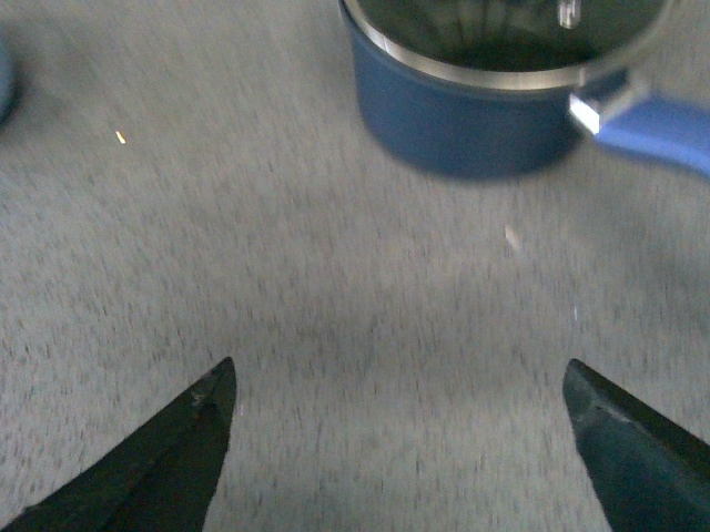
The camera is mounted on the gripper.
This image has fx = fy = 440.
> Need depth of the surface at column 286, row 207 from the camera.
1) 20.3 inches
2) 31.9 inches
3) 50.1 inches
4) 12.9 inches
4)
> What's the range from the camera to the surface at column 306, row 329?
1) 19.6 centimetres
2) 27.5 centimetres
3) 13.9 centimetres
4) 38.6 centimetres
2)
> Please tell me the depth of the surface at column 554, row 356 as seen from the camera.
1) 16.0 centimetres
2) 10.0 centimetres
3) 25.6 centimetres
3)
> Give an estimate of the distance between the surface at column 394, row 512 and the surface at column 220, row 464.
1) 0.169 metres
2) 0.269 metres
1)
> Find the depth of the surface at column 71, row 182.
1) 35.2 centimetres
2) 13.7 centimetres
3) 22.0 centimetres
1)
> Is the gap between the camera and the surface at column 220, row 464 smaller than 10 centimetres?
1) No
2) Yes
2)
